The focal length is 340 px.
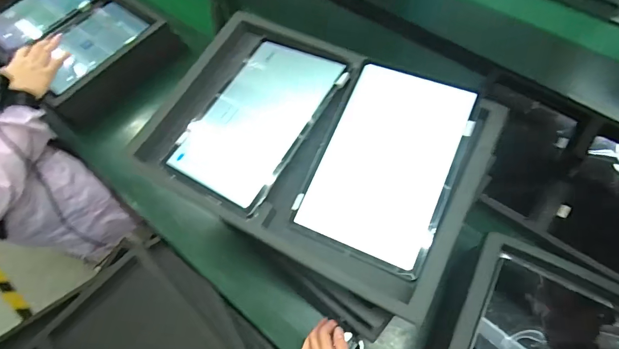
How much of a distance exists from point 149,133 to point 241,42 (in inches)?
8.14

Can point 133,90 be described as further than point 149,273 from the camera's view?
Yes

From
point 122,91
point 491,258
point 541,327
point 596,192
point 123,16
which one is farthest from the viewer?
point 123,16

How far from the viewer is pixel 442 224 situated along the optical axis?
0.379 metres

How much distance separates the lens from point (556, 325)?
47.6cm

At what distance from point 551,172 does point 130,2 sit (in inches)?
41.52

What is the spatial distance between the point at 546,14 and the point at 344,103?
3.066 ft

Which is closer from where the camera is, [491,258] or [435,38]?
[491,258]

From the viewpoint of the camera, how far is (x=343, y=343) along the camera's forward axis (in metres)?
0.454

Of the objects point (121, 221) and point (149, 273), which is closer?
point (149, 273)

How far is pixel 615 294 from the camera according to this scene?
0.374 m

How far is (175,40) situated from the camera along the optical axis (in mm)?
832

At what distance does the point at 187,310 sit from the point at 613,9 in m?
1.322

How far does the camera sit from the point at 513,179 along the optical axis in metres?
0.638

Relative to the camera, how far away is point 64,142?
828 millimetres

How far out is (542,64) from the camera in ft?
3.114

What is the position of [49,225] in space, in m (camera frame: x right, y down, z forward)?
(-0.623, 0.123, 0.841)

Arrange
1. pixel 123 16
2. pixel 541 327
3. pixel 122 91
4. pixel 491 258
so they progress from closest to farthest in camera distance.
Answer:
1. pixel 491 258
2. pixel 541 327
3. pixel 122 91
4. pixel 123 16

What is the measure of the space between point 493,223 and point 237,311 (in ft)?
1.611

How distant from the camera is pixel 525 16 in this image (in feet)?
3.330

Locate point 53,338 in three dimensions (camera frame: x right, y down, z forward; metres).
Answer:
(-0.448, 0.287, 0.608)

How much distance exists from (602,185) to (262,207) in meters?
0.653

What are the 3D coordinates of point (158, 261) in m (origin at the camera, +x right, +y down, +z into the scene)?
(-0.292, 0.169, 0.670)
